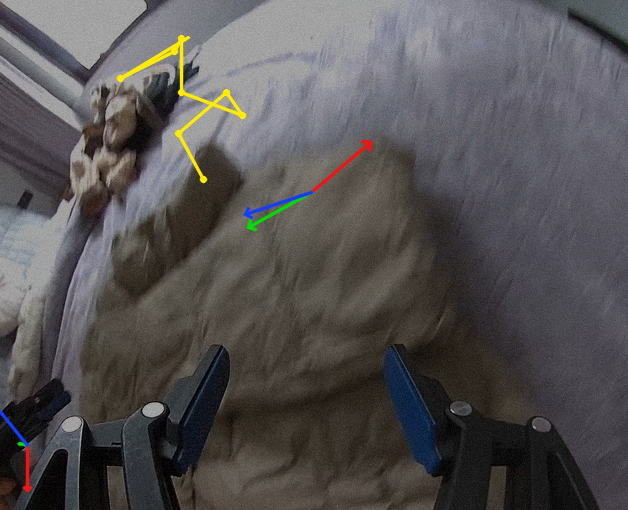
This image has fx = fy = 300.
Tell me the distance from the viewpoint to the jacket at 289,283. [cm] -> 19.7 cm
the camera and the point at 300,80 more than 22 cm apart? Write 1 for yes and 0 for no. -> 1
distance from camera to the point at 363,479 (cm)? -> 13.3 cm
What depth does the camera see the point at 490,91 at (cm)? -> 23.0 cm
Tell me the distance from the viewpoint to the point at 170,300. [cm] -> 26.2 cm
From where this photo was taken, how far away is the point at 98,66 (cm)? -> 124.2 cm
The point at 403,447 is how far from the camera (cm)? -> 13.4 cm
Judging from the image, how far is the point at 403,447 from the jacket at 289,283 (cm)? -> 12.4 cm
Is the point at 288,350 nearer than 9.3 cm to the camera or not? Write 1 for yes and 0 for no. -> 0
